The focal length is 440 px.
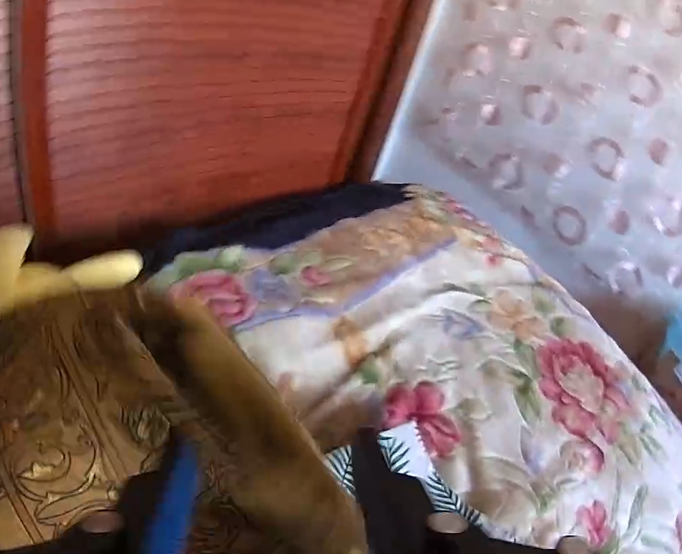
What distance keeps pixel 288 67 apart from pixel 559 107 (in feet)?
3.432

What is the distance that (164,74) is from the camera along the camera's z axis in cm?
65.6

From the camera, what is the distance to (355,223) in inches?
28.32

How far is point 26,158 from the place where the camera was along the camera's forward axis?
21.88 inches

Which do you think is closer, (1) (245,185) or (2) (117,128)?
(2) (117,128)

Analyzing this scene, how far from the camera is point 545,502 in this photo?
464mm

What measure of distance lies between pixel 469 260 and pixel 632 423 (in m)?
0.407

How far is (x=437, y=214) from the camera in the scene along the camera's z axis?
0.836m

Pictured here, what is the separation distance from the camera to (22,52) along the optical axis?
456 mm

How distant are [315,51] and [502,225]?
0.656m

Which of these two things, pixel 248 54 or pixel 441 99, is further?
pixel 441 99

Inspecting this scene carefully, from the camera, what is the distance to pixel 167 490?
8.3 centimetres

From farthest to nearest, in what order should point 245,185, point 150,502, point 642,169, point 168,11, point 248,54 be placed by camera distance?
point 642,169, point 245,185, point 248,54, point 168,11, point 150,502

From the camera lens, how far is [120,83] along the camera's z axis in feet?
1.991

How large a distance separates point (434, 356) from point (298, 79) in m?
0.618

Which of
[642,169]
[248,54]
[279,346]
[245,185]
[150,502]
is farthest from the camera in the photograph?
[642,169]

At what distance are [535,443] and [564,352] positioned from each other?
0.222m

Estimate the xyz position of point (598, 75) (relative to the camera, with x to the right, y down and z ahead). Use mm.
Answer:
(881, -695, 1246)

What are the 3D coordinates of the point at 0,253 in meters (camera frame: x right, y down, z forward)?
(-0.278, -0.030, 0.301)

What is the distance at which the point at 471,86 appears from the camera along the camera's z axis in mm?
1588

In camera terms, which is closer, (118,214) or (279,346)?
(279,346)

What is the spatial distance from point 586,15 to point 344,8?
3.160ft

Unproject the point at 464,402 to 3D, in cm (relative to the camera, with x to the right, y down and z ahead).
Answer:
(15.6, 15.0, 53.4)
